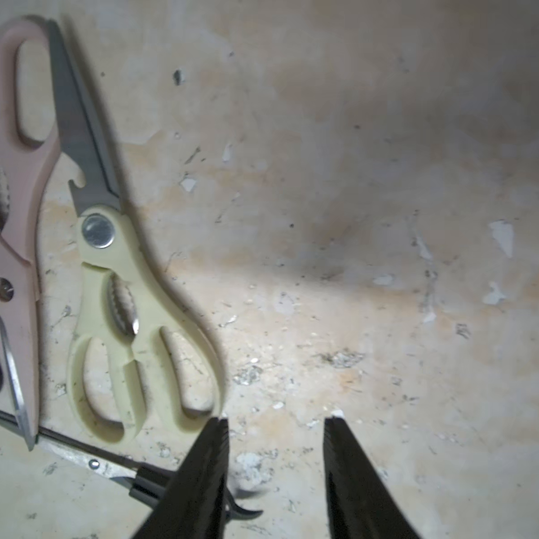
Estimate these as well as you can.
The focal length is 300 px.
Operator: Compute the distance from the fingertips to the pink scissors near [4, 248].
Options: 0.157 m | 0.088 m | 0.049 m
Robot: 0.157 m
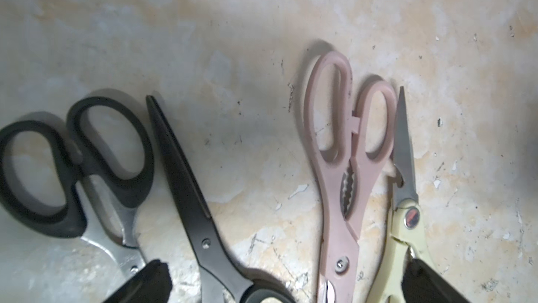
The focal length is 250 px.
Operator: Compute the distance from the fingertips to the pink scissors near [335, 281].
Options: 0.078 m | 0.045 m | 0.026 m
Robot: 0.078 m
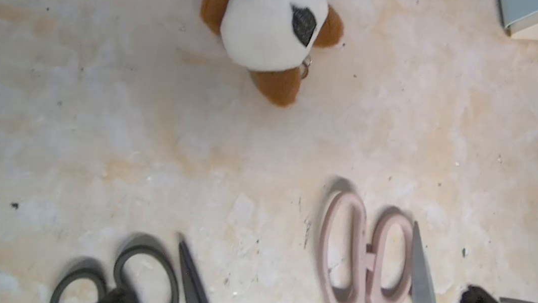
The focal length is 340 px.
Operator: Compute the distance from the fingertips to the pink scissors.
Options: 0.218 m | 0.137 m
Robot: 0.137 m
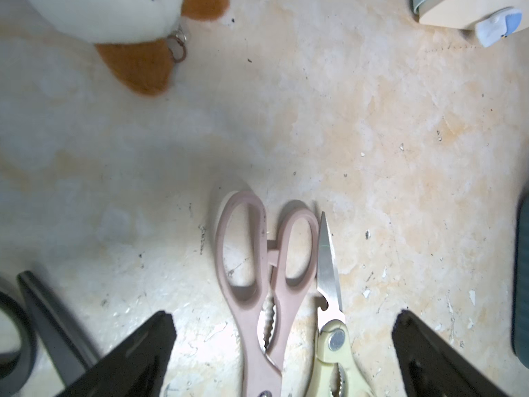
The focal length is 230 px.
Operator: Compute the distance from the fingertips to the pink scissors.
Options: 0.077 m | 0.044 m
Robot: 0.077 m
